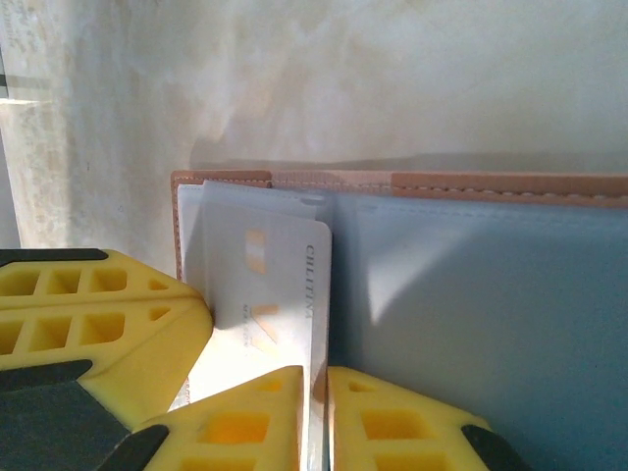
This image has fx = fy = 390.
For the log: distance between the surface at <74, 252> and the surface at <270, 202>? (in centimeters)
Approximately 7.0 cm.
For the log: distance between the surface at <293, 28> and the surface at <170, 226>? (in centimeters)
Approximately 10.4 cm.
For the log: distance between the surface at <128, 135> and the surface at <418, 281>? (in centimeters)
Approximately 16.7 cm.
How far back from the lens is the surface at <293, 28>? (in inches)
Approximately 3.8 in.
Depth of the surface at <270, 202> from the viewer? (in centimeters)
Approximately 10.1 cm.
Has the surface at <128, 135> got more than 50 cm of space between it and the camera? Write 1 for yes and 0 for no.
0
